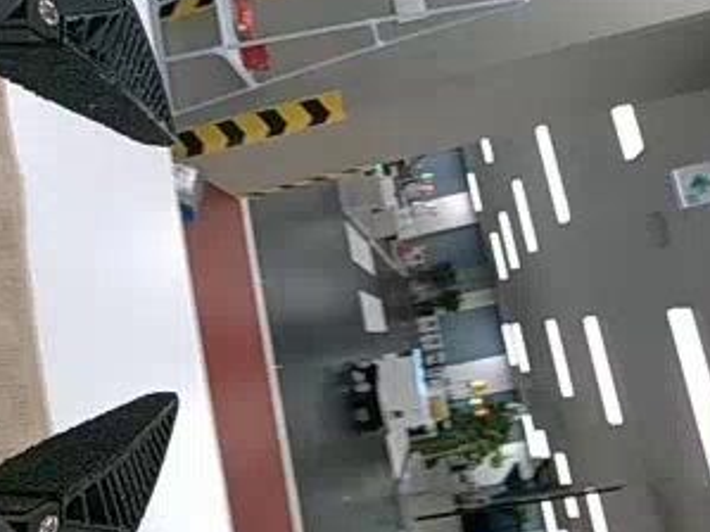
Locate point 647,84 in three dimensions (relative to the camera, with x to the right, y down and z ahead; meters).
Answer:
(1.420, -0.883, 2.426)

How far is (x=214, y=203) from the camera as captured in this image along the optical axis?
2877 millimetres

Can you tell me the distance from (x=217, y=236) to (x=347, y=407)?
2.517 metres

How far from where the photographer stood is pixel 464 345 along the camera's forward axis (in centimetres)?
1250.7

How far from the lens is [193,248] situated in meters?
2.522

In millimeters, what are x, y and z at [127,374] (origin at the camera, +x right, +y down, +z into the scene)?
(-170, 81, 392)

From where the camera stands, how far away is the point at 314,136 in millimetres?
2402

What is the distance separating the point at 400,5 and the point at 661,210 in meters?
2.605

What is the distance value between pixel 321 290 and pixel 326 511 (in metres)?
1.966

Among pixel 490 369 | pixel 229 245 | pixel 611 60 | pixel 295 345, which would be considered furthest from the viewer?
pixel 490 369

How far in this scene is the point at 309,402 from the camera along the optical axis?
3699 mm

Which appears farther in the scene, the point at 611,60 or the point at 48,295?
the point at 611,60

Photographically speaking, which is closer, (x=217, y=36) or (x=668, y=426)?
(x=217, y=36)

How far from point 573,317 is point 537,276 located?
5.832ft

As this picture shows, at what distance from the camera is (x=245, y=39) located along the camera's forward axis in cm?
203.2

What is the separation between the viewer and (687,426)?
12.802 ft

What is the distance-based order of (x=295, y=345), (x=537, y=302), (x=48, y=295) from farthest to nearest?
(x=537, y=302)
(x=295, y=345)
(x=48, y=295)

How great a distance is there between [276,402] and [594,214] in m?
3.779

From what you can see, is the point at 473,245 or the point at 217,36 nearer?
the point at 217,36

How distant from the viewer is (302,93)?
7.176ft

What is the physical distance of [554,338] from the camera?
8106 millimetres

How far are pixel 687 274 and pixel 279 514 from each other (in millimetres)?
3050

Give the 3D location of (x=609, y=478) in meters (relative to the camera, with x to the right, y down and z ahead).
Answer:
(3.332, 2.789, 6.568)
